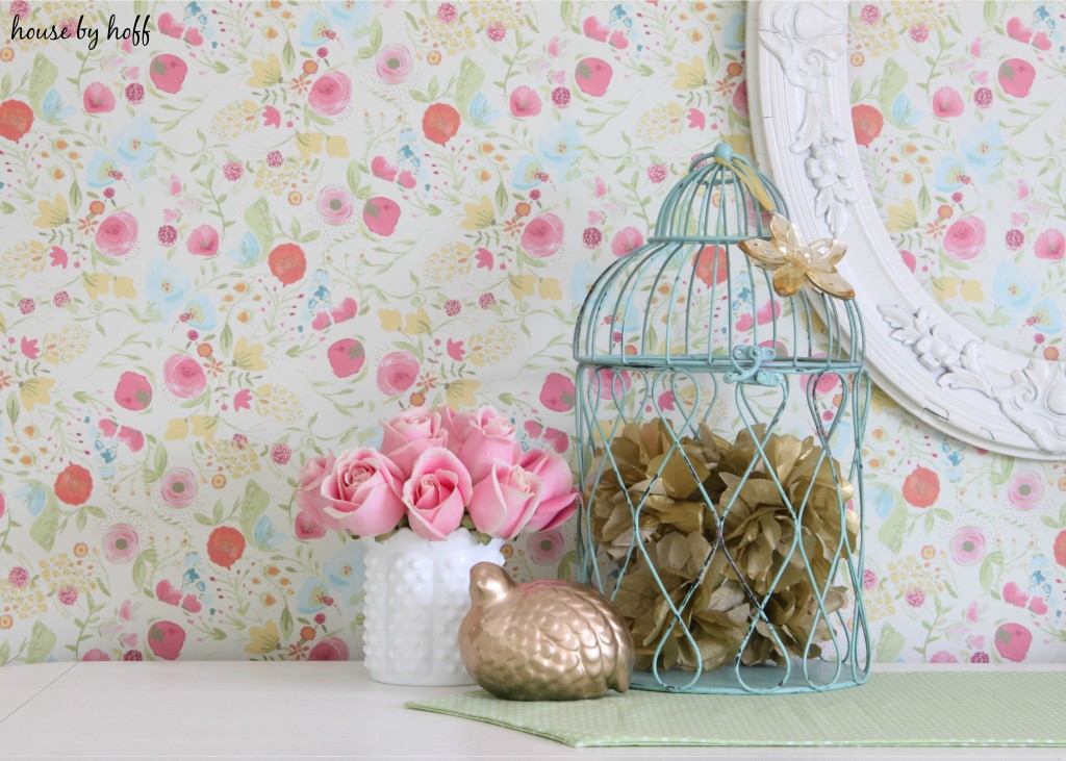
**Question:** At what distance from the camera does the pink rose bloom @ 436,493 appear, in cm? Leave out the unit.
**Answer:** 103.9

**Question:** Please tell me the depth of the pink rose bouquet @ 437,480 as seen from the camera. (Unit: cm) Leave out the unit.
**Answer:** 104.1

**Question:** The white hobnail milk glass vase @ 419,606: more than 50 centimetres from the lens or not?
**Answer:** Yes.

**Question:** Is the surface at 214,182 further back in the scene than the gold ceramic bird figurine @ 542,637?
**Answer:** Yes.

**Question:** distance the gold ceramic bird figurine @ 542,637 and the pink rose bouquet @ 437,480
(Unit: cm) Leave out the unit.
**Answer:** 12.1

